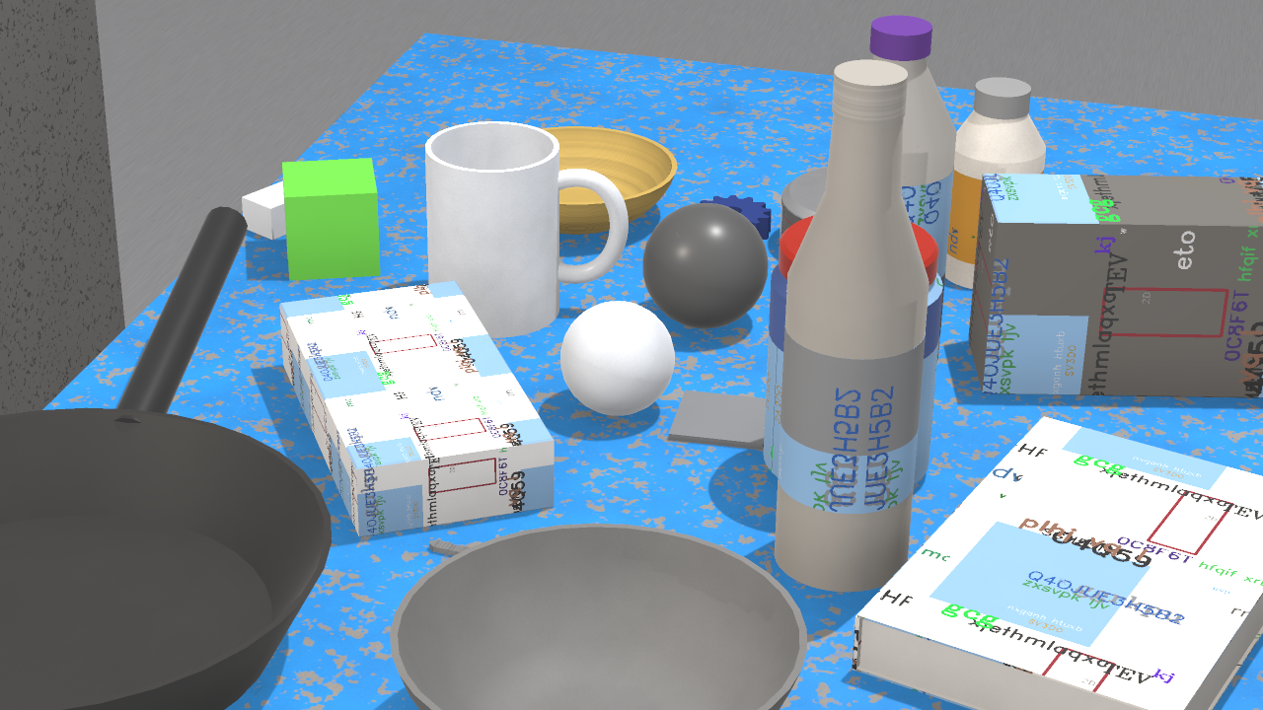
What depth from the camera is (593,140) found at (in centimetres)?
145.2

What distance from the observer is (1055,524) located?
106.1 cm

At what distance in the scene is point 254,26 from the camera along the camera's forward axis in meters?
3.481

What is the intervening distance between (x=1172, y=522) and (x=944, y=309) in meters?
0.277

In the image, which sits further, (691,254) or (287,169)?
(287,169)

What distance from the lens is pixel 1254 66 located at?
338.8 cm

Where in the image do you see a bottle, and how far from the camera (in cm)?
(854, 352), 100.6 cm

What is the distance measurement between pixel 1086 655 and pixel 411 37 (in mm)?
2589

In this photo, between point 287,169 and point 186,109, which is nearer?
point 287,169

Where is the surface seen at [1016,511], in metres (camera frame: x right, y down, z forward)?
(0.171, 0.069, 1.070)

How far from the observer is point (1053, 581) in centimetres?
101.9

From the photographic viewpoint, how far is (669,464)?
45.57 inches

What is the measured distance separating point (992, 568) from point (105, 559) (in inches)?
15.30

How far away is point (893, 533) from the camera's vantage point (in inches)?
41.53

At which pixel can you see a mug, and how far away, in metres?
(508, 222), 1.245 metres

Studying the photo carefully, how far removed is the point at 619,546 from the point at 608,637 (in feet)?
0.124

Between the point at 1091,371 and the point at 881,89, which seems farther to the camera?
the point at 1091,371

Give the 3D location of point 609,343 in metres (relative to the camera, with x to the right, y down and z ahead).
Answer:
(-0.011, -0.005, 1.167)

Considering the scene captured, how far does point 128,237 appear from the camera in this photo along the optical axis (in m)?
2.824
